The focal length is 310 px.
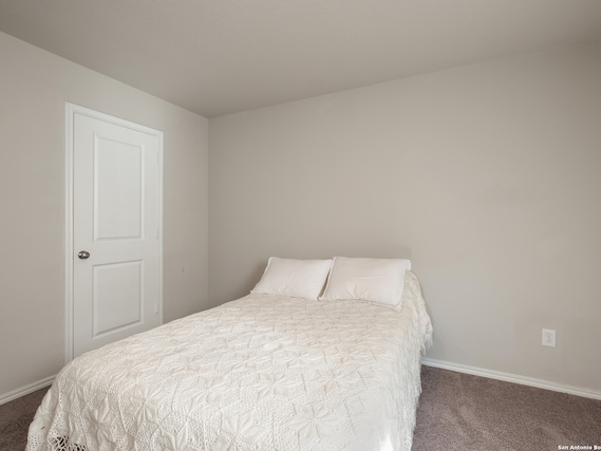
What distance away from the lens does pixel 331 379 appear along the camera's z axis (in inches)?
44.8

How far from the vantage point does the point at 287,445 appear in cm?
84

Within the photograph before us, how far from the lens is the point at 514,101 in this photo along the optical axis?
2.20m

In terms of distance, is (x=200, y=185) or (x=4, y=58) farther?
(x=200, y=185)

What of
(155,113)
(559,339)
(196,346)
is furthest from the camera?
(155,113)

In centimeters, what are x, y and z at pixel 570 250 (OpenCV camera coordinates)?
(181, 17, 203)

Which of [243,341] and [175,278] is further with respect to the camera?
[175,278]

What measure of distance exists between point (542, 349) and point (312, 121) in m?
2.58

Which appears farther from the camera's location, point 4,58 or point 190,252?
point 190,252

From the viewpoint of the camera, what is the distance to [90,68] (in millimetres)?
2508

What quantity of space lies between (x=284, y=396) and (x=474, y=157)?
217cm

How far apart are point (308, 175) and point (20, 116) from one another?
216 centimetres

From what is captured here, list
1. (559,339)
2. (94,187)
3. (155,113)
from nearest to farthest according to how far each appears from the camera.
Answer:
1. (559,339)
2. (94,187)
3. (155,113)

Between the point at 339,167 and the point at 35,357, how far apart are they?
272 centimetres

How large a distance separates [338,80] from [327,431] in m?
2.55

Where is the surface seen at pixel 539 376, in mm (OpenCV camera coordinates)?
(1663, 1050, 2117)

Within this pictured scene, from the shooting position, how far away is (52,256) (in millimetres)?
2326

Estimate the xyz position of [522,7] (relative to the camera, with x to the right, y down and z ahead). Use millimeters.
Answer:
(1255, -1230, 1722)

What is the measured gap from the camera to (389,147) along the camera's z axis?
2.65 metres

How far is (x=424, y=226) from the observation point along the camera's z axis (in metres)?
2.50

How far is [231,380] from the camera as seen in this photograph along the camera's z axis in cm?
115

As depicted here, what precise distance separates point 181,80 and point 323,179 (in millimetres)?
1490

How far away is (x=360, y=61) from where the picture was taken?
7.67 feet
